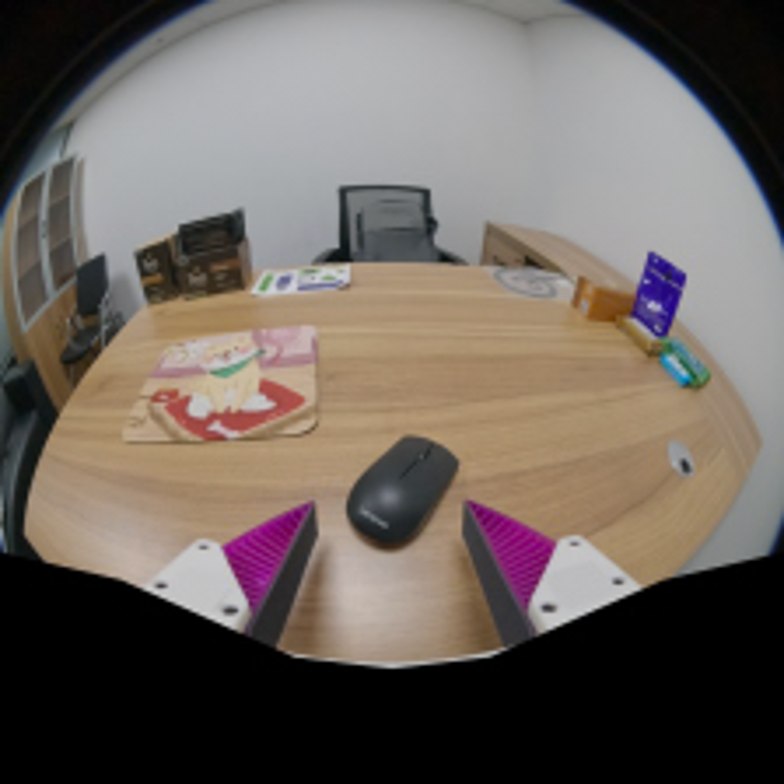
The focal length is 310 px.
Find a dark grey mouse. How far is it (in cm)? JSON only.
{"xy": [397, 495], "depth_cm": 21.2}
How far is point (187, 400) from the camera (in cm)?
30.8
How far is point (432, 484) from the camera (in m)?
0.228
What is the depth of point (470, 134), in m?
1.224
